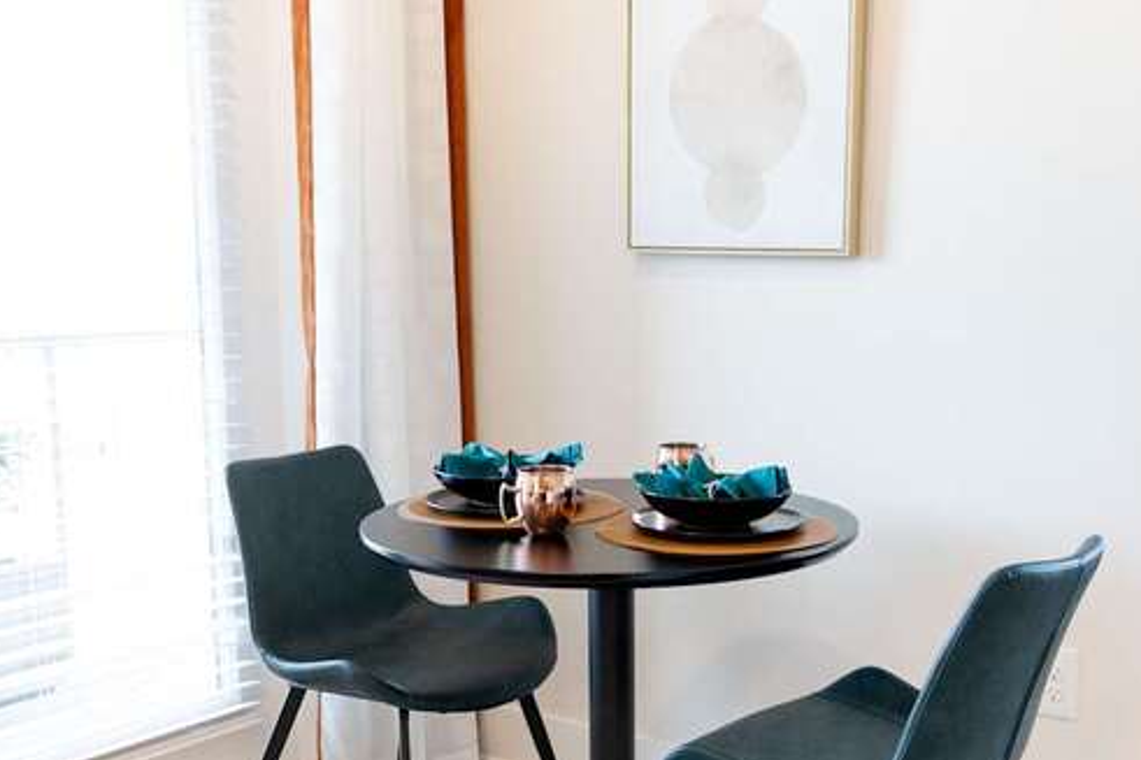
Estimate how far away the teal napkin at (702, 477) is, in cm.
197.8
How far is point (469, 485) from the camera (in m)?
2.143
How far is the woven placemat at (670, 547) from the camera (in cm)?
193.9
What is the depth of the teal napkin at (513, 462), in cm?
214.3
